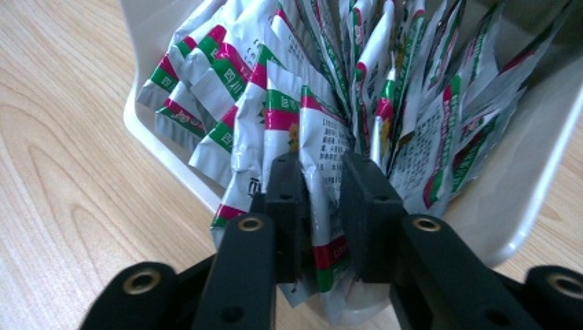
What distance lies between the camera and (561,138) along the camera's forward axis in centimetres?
7.5

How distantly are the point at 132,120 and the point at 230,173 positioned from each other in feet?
0.175

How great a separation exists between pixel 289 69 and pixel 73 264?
0.457 feet

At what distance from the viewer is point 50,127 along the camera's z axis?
0.180 metres

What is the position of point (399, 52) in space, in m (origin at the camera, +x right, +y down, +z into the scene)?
(0.044, -0.045, 0.121)

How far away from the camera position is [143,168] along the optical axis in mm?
176

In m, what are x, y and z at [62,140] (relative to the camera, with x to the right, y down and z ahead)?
(-0.136, -0.014, 0.176)

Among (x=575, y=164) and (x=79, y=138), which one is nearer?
(x=79, y=138)

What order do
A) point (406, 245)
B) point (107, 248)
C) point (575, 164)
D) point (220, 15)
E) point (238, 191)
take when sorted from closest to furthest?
point (406, 245) < point (238, 191) < point (220, 15) < point (107, 248) < point (575, 164)

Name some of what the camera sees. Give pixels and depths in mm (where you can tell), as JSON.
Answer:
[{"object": "tray", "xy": [530, 206]}, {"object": "sachet", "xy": [316, 154], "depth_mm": 84}]

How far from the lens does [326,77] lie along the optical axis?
121mm

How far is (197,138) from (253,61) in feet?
0.151

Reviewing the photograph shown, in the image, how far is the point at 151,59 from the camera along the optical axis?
0.127 metres

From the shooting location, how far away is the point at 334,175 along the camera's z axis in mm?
90

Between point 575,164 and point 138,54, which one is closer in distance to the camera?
point 138,54

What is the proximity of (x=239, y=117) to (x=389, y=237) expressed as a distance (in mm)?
61

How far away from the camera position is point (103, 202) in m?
0.162

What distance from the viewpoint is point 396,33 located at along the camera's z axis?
0.121 meters
